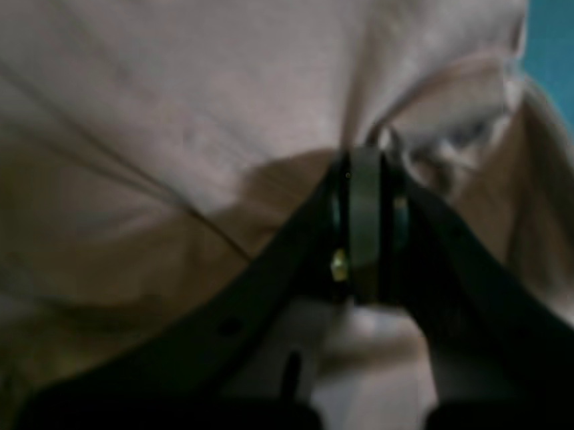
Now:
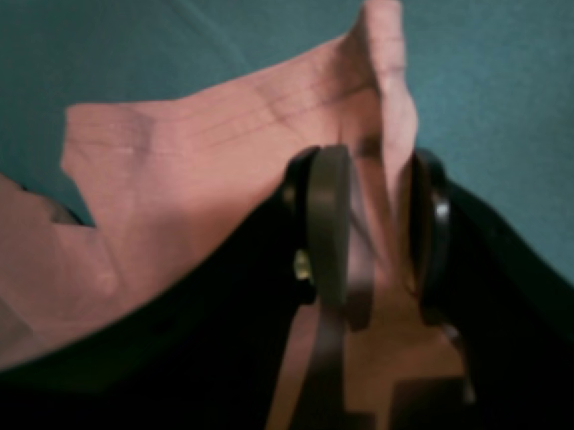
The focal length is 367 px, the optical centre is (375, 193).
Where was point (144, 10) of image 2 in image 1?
out of view
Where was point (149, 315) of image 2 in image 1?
on the gripper
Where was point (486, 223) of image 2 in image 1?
on the gripper
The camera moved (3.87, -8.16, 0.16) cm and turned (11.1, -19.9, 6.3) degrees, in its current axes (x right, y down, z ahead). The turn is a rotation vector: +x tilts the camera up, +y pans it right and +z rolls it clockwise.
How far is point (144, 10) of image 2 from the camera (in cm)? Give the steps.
Same point in image 1: out of view, so can't triangulate
Depth by eye: about 14.0 cm
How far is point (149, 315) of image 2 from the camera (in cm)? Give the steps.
Same point in image 1: it moves with the camera, so can't triangulate
Depth by eye: about 5.9 cm
